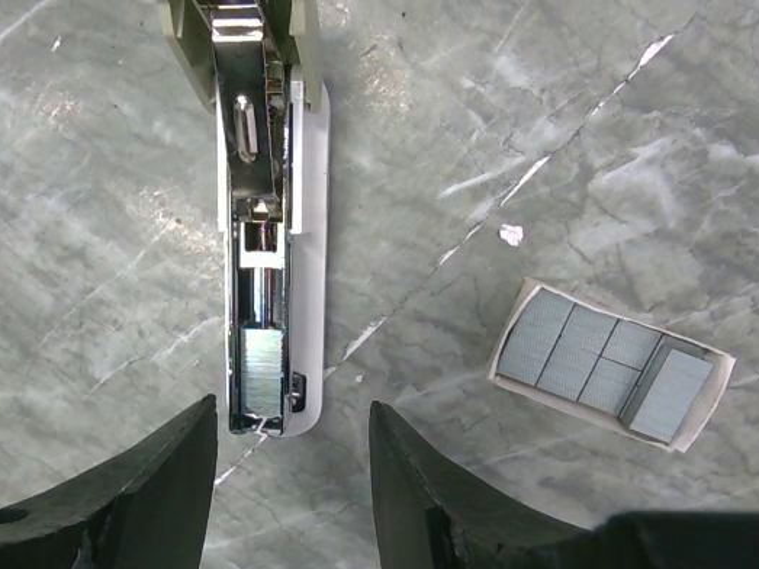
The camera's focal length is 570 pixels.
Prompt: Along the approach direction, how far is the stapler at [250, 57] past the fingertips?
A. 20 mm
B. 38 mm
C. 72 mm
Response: B

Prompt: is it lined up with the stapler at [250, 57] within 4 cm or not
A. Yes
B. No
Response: B

